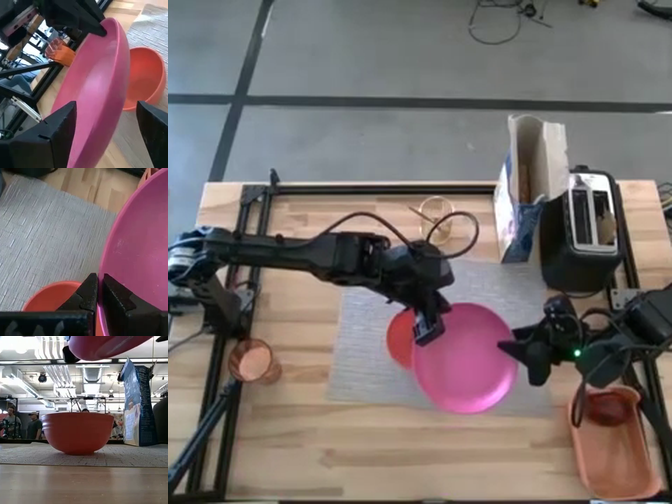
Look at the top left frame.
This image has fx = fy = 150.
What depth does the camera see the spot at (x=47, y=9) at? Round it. 7 in
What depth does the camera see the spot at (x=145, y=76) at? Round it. 14 in
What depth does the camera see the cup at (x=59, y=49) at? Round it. 22 in
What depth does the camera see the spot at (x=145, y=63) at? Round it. 14 in
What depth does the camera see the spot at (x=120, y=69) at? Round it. 4 in
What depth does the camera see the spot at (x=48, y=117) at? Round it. 3 in
